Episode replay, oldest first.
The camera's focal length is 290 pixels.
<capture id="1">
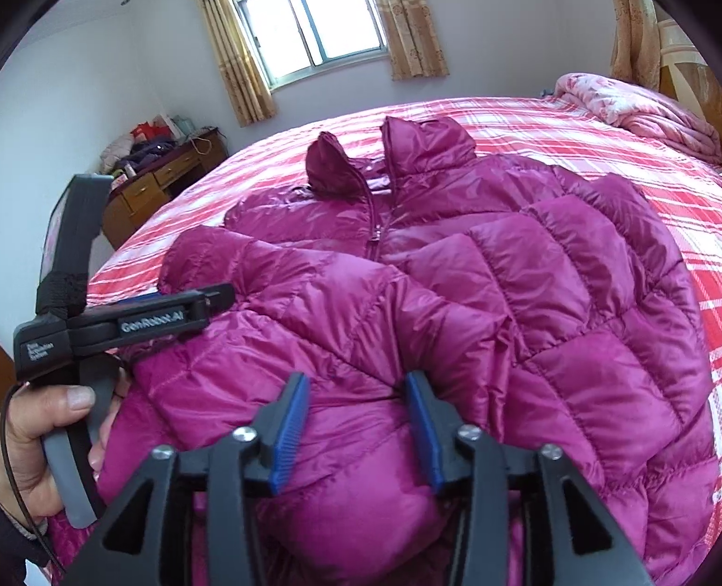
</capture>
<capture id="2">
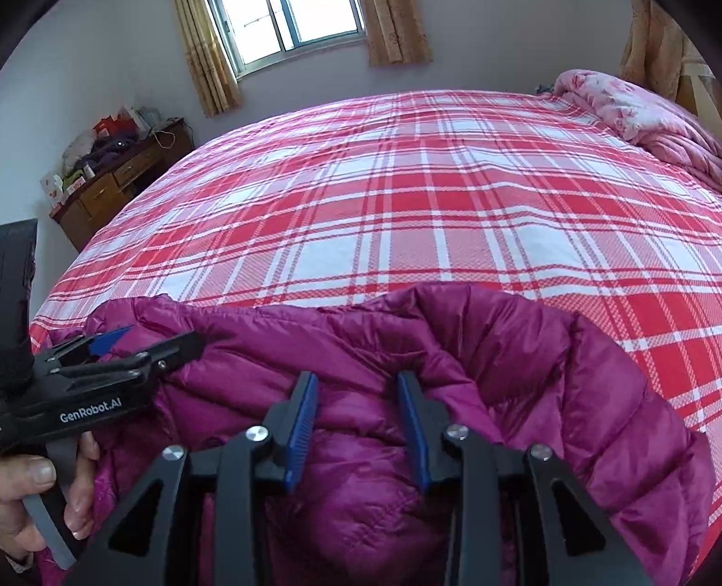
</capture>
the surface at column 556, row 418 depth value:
0.09 m
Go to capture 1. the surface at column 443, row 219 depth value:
0.18 m
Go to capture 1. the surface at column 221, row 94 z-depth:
1.72 m
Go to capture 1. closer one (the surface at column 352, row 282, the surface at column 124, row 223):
the surface at column 352, row 282
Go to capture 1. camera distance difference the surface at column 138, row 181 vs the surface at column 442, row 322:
1.19 m
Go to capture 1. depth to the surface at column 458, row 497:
0.07 m
